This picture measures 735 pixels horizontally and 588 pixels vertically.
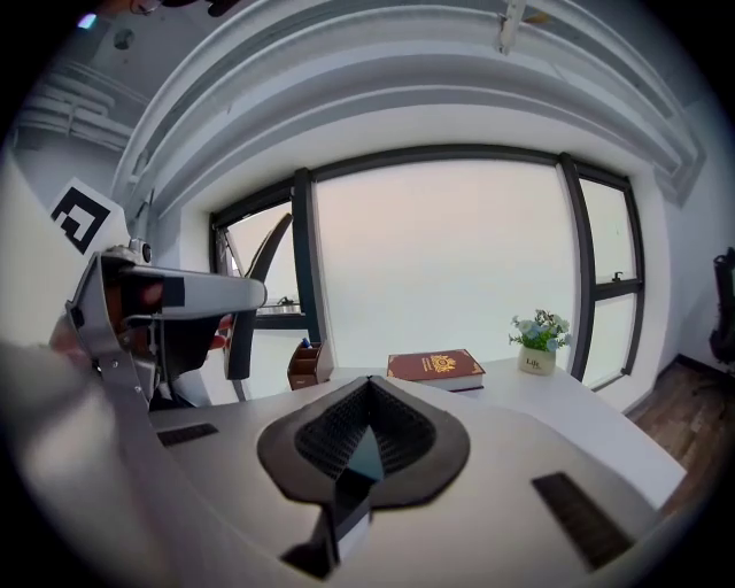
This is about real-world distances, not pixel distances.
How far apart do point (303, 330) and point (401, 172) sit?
42.53 inches

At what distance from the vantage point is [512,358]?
48.4 cm

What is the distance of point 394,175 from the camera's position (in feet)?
2.756

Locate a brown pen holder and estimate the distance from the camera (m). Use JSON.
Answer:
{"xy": [304, 366], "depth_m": 0.499}

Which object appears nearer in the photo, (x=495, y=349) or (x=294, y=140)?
(x=294, y=140)

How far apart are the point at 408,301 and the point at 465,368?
19.62 inches

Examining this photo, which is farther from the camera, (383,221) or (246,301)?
(383,221)

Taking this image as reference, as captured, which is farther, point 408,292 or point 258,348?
point 258,348

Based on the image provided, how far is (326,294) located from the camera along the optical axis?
980mm

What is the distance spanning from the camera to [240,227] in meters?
1.118

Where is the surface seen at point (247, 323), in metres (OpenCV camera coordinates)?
(-0.101, 0.024, 0.125)

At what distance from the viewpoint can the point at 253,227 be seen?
1088 mm

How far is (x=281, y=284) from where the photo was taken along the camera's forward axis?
1.113 meters

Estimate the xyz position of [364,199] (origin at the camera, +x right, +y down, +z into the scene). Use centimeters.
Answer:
(-2.9, -52.1, 88.5)

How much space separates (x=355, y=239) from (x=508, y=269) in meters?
0.838

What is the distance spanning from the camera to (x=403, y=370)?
0.475 m

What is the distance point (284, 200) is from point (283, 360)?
1.052m

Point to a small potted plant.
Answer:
[536,339]

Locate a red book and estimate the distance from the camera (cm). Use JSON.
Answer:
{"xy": [436, 366], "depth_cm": 46.6}

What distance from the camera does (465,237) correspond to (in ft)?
2.629
